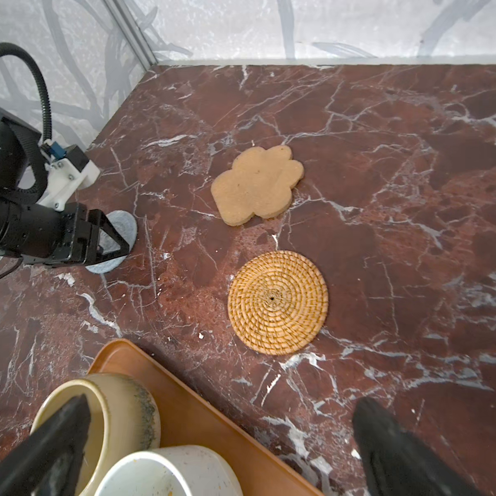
Query: Report the distance the golden rattan coaster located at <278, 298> lies ahead of the fingertips along the gripper's heading. Report lengths in centimetres.
Result: Around 18.0 cm forward.
Query: Report the distance the beige cup located at <124, 431> lies ahead of the fingertips along the gripper's heading. Report lengths in centimetres.
Result: Around 7.9 cm forward.
Query: Report the distance the marble located at <454, 215> lies ahead of the fingertips along the gripper's heading. Report lengths in centimetres.
Result: Around 18.7 cm forward.
Query: Measure how far the beige cup located at <124, 431> sits above or below the gripper's centerline in the wrist view. Report lengths in centimetres.
Result: Approximately 13.6 cm down.
Query: By how much, and which way, is the golden rattan coaster off to the side of the gripper, in centimetres?
Result: Roughly 6.8 cm to the right for the golden rattan coaster.
